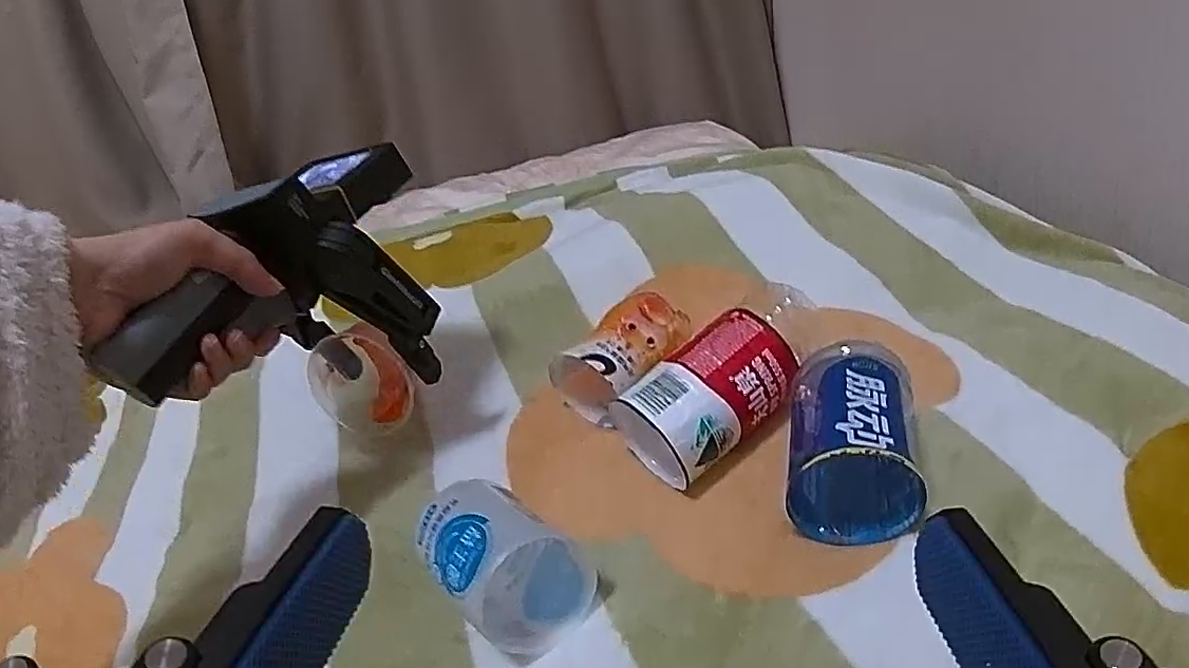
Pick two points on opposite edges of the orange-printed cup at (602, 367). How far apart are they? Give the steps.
True size ≈ 8.8 cm
Endpoints: (568, 404), (666, 300)
Size in pixels = √((666 - 568)² + (404 - 300)²) = 143 px
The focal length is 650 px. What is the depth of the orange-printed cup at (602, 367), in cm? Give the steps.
Distance from the camera = focal length × true size / size in pixels = 650 × 8.8 / 143 = 40.0 cm
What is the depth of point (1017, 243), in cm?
41.6
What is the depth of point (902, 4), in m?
0.70
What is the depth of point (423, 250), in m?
0.59
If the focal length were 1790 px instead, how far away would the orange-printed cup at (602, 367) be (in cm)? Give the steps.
Distance from the camera = focal length × true size / size in pixels = 1790 × 8.8 / 143 = 110.2 cm
